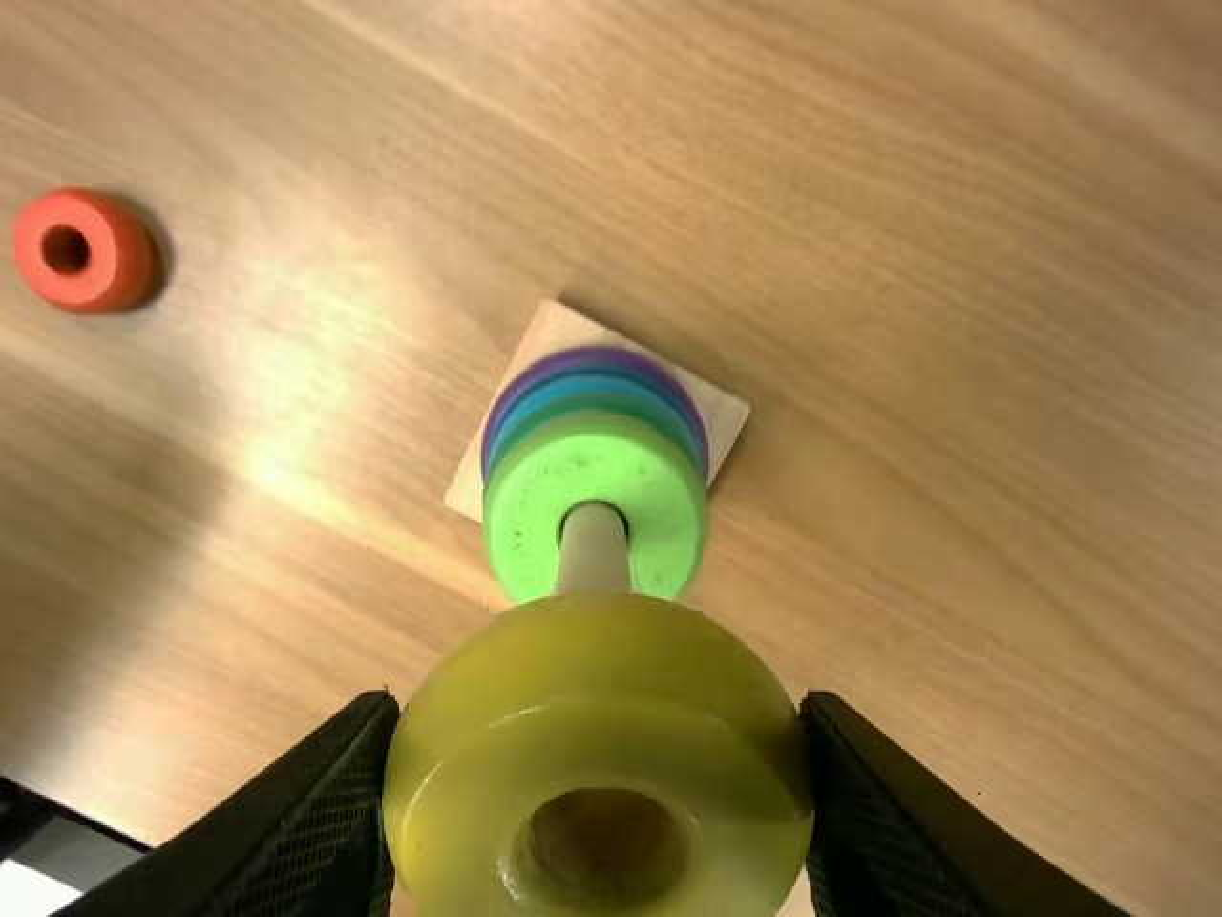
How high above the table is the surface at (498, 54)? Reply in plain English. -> Its height is 0 inches.
